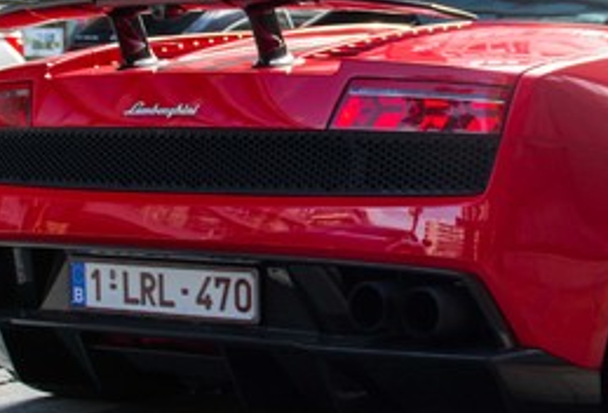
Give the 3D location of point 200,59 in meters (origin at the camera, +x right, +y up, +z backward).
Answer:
(-0.28, 0.39, -4.85)

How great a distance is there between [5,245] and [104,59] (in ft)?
2.00

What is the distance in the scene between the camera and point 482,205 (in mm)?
4126

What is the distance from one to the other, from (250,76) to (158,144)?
31 cm

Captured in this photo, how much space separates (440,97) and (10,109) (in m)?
1.33

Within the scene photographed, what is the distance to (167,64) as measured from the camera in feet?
15.7

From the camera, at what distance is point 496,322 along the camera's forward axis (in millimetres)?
4172

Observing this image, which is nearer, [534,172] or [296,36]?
[534,172]

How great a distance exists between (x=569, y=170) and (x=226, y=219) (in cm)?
84

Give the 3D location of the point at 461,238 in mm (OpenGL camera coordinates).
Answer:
(361, -74, -4123)

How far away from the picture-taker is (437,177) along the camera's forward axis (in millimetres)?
4175

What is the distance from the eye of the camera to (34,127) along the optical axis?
486cm

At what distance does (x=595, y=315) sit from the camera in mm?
4317

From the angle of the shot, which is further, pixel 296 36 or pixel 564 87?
pixel 296 36

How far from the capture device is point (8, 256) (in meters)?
4.90

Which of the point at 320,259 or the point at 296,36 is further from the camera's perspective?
the point at 296,36

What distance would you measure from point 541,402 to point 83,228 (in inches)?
49.3

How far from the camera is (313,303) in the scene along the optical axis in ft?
14.1

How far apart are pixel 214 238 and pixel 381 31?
3.34 ft

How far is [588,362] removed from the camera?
4.31 meters

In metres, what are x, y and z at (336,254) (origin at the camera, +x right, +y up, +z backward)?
(0.08, -0.11, -4.23)
